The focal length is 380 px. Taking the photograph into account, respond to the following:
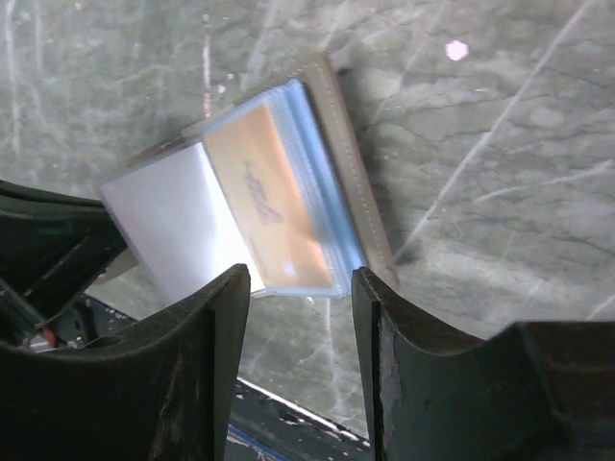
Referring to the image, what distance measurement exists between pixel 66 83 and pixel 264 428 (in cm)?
27.7

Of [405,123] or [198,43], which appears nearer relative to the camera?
[405,123]

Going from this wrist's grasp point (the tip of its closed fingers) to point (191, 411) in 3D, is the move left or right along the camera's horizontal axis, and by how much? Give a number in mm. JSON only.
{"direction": "left", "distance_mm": 24}

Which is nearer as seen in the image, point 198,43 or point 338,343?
point 198,43

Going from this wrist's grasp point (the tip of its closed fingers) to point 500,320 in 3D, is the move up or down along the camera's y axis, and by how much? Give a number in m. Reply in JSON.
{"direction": "down", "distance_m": 0.025}

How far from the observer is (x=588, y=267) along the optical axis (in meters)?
0.144

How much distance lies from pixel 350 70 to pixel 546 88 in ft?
0.241

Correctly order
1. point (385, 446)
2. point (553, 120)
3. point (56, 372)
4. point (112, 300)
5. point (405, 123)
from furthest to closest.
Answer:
point (112, 300) > point (405, 123) > point (553, 120) > point (385, 446) > point (56, 372)

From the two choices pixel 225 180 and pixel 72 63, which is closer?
pixel 225 180

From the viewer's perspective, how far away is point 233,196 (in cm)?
18.0

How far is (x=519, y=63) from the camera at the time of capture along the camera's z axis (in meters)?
0.131

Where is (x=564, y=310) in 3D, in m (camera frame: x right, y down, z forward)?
(0.103, 0.034, 0.154)

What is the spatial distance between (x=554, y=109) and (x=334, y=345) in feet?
0.521

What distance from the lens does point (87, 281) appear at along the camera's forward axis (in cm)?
20.7

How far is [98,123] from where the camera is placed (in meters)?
0.242

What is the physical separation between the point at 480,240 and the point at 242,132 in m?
0.112

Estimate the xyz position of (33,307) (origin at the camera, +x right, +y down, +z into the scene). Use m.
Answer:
(-0.136, 0.039, 0.180)

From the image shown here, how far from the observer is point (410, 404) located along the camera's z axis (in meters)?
0.063

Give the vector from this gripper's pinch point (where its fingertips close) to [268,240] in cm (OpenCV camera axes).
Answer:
(-1.9, -1.1, 3.2)

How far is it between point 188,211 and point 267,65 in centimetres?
8.2

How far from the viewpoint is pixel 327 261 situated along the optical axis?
6.70 inches

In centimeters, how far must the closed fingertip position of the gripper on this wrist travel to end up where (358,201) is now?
3.8

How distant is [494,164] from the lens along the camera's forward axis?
146 millimetres

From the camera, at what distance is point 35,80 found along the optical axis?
254mm

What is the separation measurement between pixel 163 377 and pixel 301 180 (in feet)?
0.341

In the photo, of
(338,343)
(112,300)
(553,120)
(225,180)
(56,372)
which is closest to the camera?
(56,372)

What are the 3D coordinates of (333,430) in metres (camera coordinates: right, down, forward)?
(0.013, 0.134, 0.248)
